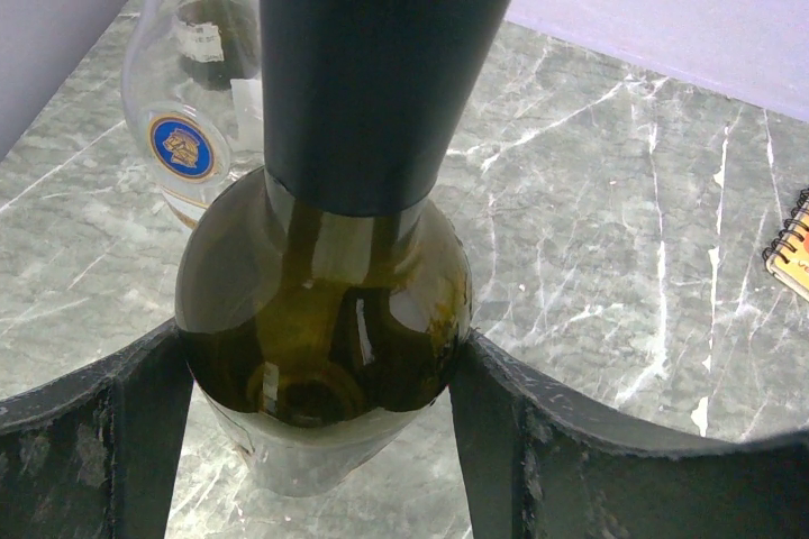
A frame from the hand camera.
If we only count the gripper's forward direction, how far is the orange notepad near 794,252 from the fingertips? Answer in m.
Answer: Still 0.153 metres.
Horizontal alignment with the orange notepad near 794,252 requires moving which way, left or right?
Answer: Easy: right.
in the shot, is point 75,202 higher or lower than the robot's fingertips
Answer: Point 75,202 is higher in the shot.
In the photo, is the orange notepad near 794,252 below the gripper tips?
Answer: No.
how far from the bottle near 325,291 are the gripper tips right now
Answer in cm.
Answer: My estimate: 5.7 centimetres.
